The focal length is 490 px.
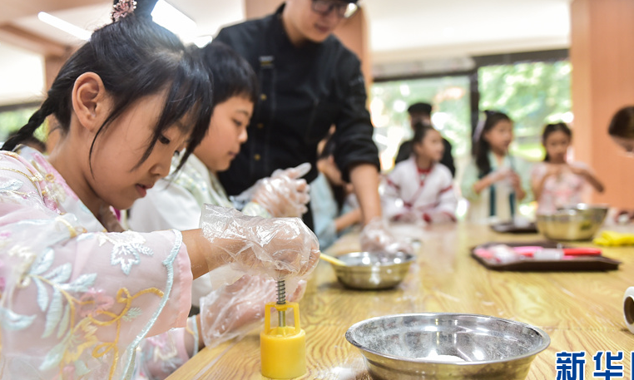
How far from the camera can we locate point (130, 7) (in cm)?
92

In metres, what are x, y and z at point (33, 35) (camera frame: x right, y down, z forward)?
(-3.80, -2.08, 6.50)

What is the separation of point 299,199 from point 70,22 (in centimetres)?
590

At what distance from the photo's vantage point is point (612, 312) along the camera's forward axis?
0.99m

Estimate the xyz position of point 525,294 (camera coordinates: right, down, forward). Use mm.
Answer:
(482, 243, 1158)

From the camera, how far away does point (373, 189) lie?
6.26ft

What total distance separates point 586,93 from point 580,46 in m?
0.60

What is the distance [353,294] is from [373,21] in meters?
5.88

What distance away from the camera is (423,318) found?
73 cm

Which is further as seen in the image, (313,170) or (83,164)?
(313,170)

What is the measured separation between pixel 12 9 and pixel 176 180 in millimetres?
5179

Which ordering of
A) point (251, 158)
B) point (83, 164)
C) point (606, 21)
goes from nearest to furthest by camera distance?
point (83, 164)
point (251, 158)
point (606, 21)

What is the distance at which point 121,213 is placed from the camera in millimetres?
1264

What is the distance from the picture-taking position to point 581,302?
1.08 metres

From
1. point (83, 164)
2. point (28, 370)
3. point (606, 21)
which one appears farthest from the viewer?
point (606, 21)

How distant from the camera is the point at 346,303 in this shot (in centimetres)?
112

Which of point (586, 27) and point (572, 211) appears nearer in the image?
point (572, 211)

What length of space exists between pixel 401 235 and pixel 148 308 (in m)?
1.90

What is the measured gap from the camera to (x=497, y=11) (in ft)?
20.5

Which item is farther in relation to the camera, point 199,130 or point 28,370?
point 199,130

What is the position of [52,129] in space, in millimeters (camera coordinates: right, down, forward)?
(-507, -116, 927)

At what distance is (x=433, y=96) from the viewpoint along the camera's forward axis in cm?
802

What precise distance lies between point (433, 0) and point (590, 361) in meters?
5.73
